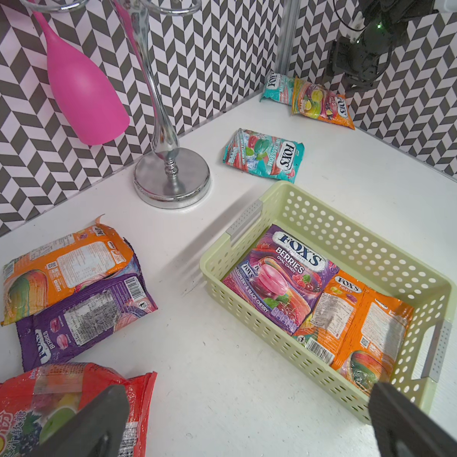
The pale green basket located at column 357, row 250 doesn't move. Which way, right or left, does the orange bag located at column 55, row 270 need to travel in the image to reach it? right
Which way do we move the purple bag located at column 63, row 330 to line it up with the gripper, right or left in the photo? right
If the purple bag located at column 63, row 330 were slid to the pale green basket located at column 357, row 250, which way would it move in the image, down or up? up
